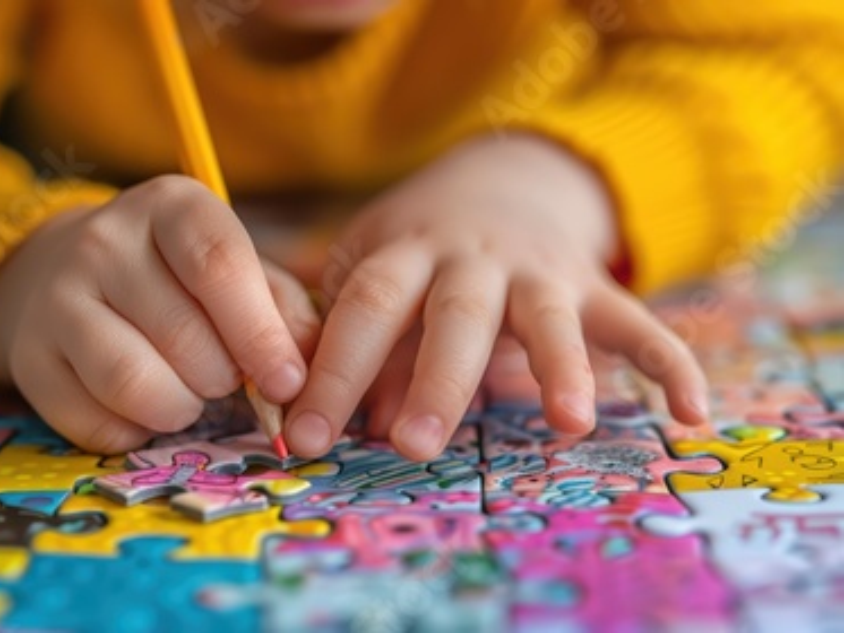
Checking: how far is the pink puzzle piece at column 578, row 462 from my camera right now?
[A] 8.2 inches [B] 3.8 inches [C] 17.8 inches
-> C
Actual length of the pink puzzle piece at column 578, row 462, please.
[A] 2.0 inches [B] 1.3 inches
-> A
